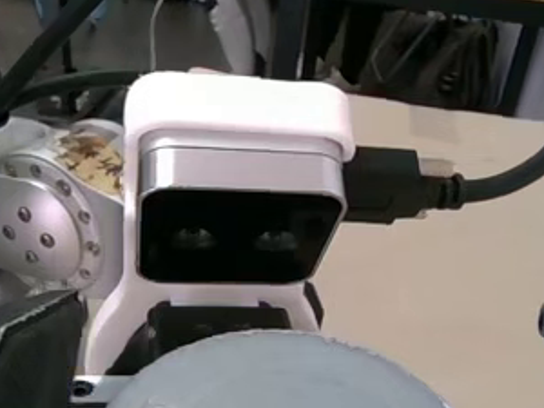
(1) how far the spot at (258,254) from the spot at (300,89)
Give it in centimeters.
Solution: 3.7 cm
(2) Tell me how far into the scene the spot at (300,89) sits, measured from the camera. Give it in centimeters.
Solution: 15.3 cm
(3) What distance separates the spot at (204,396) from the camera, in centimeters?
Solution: 9.1 cm
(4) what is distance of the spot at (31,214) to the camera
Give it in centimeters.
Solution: 25.9 cm
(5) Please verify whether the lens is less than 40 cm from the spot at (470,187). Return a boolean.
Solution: true
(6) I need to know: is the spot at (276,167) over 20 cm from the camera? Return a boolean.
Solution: false
